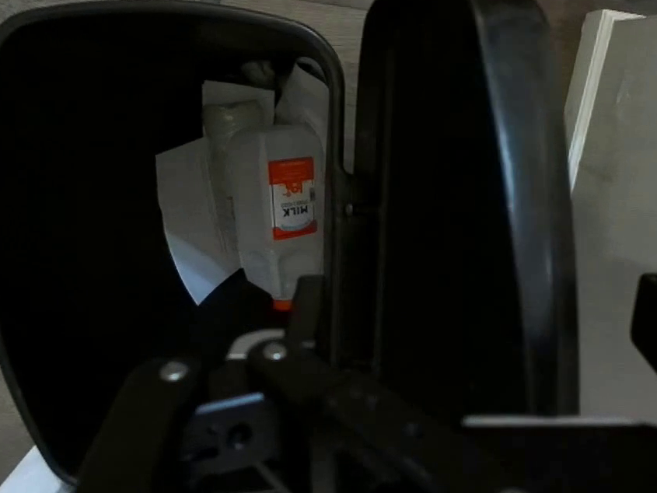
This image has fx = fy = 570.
By how much does the camera's distance to the spot at 639,396 exceed its distance to the spot at 371,385?
Answer:
50.3 cm.
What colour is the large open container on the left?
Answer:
Black
What's the camera depth reading for the milk jug @ 282,204?
Answer:
71.5 cm.
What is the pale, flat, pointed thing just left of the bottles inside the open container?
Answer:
It looks like a piece of white paper or card.
which one is more distant the spot at 639,169 or the spot at 607,64
Answer:
The spot at 607,64.
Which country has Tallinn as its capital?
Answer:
Tallinn is the capital of Estonia.
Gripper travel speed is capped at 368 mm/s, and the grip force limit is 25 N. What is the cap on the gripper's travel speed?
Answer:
The gripper's travel speed is capped at 368 mm/s.
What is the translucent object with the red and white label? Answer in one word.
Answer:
Jug
